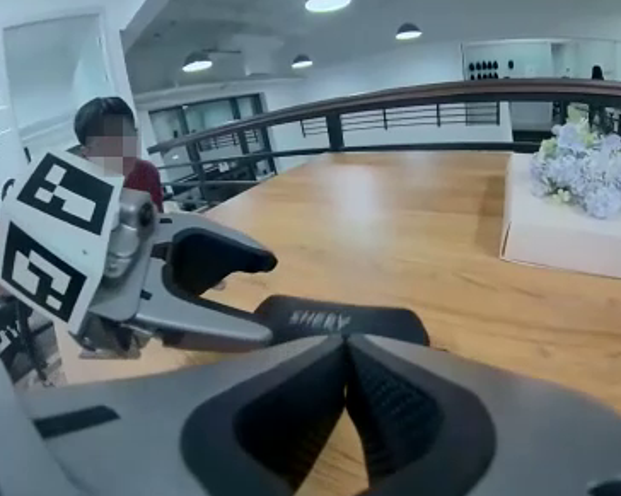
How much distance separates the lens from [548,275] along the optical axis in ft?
0.757

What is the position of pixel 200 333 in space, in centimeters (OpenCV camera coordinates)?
(-6.8, 5.3, 15.6)

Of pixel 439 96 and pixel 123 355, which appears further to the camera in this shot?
pixel 439 96

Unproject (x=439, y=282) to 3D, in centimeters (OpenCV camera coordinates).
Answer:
(14.9, 4.3, 28.0)

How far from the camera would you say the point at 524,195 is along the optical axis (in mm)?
275

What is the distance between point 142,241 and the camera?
0.171 m

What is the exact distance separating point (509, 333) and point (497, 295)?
5.1cm

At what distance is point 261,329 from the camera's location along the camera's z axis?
17.3cm

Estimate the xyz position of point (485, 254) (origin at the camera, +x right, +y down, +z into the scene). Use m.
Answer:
(0.227, 0.015, 0.294)

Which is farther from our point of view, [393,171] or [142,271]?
[393,171]

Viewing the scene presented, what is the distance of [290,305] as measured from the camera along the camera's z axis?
0.197 metres

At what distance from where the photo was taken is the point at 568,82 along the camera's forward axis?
1.535 ft

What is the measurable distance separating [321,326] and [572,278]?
295 millimetres

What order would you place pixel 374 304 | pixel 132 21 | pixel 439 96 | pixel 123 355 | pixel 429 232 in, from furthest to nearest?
pixel 132 21 > pixel 439 96 > pixel 429 232 > pixel 374 304 > pixel 123 355

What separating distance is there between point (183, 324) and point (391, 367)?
128mm

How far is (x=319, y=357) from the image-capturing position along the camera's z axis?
92 mm

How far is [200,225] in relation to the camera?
22.1 centimetres

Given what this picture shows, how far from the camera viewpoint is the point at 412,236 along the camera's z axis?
372 mm

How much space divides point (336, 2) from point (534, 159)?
3079 millimetres

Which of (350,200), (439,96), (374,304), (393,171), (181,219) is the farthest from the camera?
(439,96)

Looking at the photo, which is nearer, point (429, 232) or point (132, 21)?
point (429, 232)

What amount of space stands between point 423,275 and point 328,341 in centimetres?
23.2

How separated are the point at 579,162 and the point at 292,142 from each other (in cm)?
707.9
